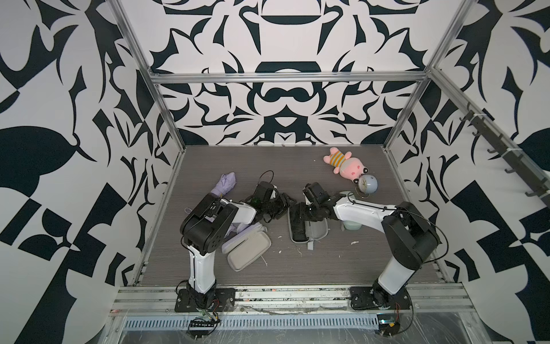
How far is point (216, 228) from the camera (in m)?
0.512
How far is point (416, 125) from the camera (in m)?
1.031
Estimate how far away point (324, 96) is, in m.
1.052
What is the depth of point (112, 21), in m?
0.756
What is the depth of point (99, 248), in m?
0.706
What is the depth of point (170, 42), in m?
0.849
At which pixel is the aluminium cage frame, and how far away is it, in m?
(132, 299), 0.773 m
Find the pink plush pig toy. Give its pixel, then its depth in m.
(352, 168), 1.048 m
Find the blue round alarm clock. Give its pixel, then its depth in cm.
(367, 184), 97.4 cm
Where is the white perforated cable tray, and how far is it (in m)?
(300, 322), 0.714 m
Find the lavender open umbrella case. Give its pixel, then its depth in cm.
(254, 247), 85.8 cm
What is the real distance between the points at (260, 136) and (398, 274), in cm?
89.4
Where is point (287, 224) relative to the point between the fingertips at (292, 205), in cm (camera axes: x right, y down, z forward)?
-2.6, 7.0, -3.7
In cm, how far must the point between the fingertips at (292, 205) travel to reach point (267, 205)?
16.4
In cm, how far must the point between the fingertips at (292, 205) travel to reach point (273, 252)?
20.9
